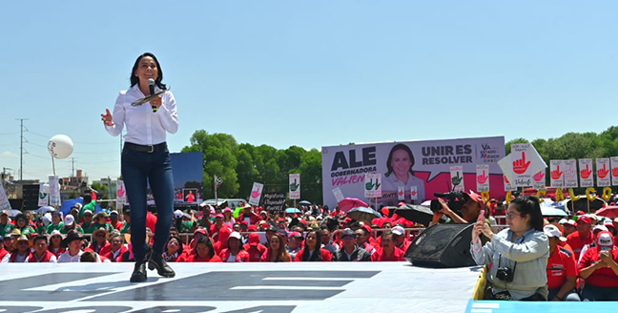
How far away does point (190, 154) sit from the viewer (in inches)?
1570

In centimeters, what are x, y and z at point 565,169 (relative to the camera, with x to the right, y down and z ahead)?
(873, 44, 2348)

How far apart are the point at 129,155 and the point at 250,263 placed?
5.23 ft

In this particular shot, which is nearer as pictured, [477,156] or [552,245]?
[552,245]

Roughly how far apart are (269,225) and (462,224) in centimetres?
961

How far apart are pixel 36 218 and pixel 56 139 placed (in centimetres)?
399

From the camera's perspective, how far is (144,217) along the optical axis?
5.00m

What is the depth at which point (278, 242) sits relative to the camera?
923 cm

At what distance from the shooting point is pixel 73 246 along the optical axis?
373 inches

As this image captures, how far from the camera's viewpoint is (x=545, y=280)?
469 centimetres

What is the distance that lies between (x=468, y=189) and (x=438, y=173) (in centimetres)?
285

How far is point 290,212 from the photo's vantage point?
25549 mm

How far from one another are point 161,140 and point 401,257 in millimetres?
4903

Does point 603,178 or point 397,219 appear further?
point 603,178

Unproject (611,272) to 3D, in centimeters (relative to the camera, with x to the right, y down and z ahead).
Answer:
(312, 119, 710)

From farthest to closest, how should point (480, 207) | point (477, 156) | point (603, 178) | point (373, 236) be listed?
point (477, 156) > point (603, 178) > point (373, 236) > point (480, 207)

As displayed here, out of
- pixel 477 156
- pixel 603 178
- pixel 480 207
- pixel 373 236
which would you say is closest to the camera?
pixel 480 207

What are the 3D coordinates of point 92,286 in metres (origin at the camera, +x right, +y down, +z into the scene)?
(-1.42, 0.86, 4.48)

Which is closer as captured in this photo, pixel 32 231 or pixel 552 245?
pixel 552 245

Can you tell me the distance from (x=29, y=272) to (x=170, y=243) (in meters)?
4.34

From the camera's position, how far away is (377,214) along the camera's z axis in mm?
19653

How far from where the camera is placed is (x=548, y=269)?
6929 millimetres

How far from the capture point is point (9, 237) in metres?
11.4
